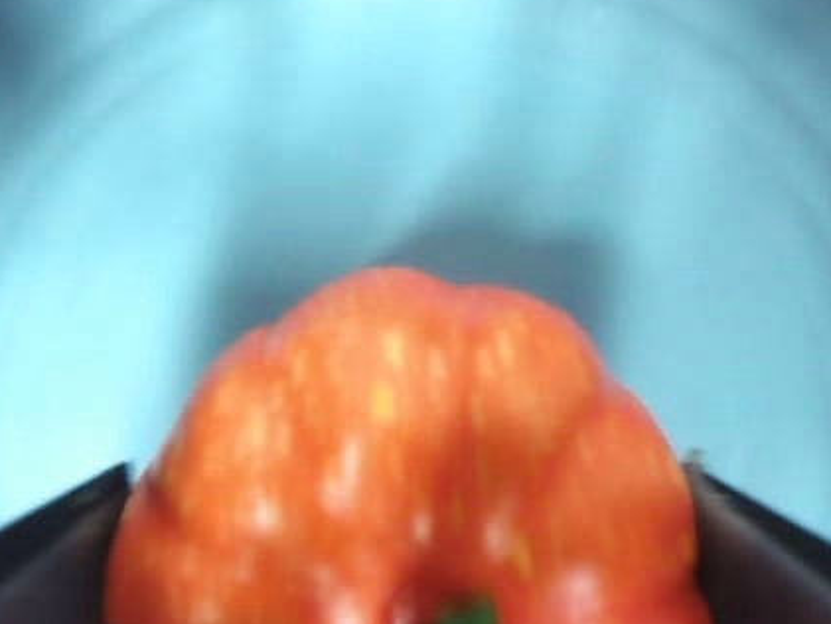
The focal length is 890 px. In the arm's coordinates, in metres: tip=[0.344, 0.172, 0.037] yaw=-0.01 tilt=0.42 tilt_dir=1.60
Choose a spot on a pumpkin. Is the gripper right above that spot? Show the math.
Pumpkin: pixel (413, 526)
Where the gripper would land: (407, 486)
Offset right in the image ≈ 0.001 m
Offset up in the image ≈ 0.001 m
Image right, in the arm's axes = (cos(yaw), sin(yaw)) = (cos(-0.01), sin(-0.01)) = (1.000, -0.010)
Image up, in the arm's axes = (-sin(yaw), cos(yaw)) = (0.010, 1.000)
Move = offset right · image right + offset up · image up = 0.001 · (1.000, -0.010) + 0.001 · (0.010, 1.000) = (0.001, 0.001) m
New position = tip + move = (0.344, 0.172) + (0.001, 0.001) = (0.345, 0.173) m
Length of the move = √(0.001² + 0.001²) = 0.001 m
Lined up (within 0.02 m)? 0.001 < 0.02, so yes
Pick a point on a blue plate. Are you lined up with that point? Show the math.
Blue plate: pixel (356, 103)
Where the gripper would land: (407, 486)
Offset right in the image ≈ -0.011 m
Offset up in the image ≈ 0.065 m
Image right, in the arm's axes = (cos(yaw), sin(yaw)) = (cos(-0.01), sin(-0.01)) = (1.000, -0.010)
Image up, in the arm's axes = (-sin(yaw), cos(yaw)) = (0.010, 1.000)
Move = offset right · image right + offset up · image up = -0.011 · (1.000, -0.010) + 0.065 · (0.010, 1.000) = (-0.010, 0.065) m
New position = tip + move = (0.344, 0.172) + (-0.010, 0.065) = (0.334, 0.237) m
Length of the move = √((-0.010)² + 0.065²) = 0.066 m
Lined up (within 0.02 m)? 0.066 ≥ 0.02, so no
